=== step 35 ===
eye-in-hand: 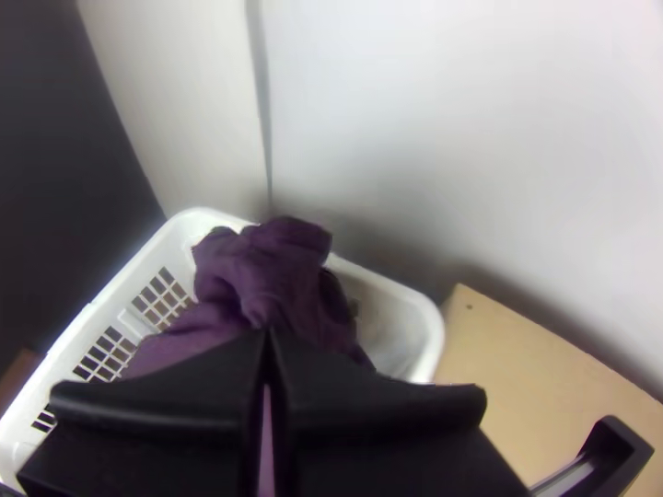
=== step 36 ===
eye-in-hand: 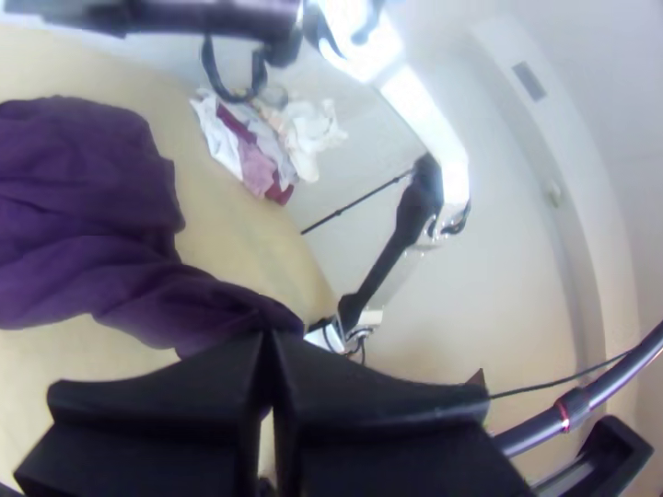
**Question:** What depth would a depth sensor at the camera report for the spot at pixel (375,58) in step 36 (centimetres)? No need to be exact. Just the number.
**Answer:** 21

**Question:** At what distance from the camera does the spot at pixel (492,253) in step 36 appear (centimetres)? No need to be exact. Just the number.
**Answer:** 194

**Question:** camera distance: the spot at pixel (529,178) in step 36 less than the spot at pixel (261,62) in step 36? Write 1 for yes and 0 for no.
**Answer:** 0

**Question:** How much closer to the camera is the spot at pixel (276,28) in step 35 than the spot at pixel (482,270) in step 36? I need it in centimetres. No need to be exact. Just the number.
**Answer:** 157

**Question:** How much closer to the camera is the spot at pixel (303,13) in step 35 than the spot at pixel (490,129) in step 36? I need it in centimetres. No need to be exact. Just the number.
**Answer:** 151

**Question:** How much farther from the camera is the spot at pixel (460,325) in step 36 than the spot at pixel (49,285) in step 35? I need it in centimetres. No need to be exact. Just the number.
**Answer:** 136

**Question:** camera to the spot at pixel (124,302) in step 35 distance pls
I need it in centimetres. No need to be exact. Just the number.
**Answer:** 39

